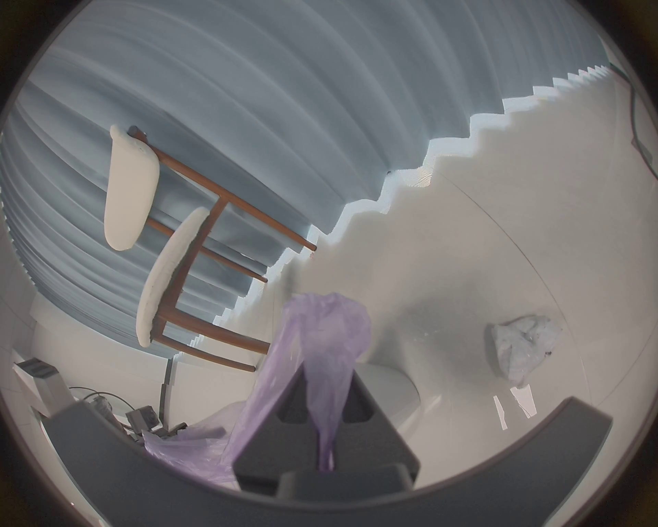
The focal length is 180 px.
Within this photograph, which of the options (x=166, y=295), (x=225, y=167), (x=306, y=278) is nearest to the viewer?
(x=166, y=295)

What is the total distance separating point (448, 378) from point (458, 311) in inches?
5.21

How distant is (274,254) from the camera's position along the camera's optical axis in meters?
0.827

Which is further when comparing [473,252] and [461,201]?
[461,201]

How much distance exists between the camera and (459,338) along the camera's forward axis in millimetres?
278

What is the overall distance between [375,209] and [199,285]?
36.18 inches

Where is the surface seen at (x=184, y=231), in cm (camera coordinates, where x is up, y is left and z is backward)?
(6.8, 29.4, -30.2)

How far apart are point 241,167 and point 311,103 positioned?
24.9 centimetres

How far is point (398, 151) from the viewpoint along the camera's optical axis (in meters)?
0.466

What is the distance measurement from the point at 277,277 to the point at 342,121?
0.684 m

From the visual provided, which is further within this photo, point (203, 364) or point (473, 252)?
point (203, 364)

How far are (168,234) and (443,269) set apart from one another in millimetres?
920

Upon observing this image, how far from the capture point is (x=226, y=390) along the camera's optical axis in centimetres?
71.5

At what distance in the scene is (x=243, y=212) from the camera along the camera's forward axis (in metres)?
0.564

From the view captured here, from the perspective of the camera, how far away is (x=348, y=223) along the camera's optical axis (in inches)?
25.85

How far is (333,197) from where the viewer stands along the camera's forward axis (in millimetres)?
626

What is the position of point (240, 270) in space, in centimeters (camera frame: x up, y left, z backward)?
(-3.0, 41.1, -78.8)

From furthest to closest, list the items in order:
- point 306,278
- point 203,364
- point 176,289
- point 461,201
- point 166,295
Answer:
point 203,364
point 306,278
point 461,201
point 176,289
point 166,295

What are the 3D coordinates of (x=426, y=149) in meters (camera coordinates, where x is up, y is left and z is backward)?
(0.375, -0.322, -0.472)

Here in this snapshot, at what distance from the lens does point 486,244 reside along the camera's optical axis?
0.306 metres

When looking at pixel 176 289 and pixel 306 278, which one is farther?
pixel 306 278

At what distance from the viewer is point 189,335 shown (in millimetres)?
1289

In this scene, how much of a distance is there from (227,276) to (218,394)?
682 millimetres
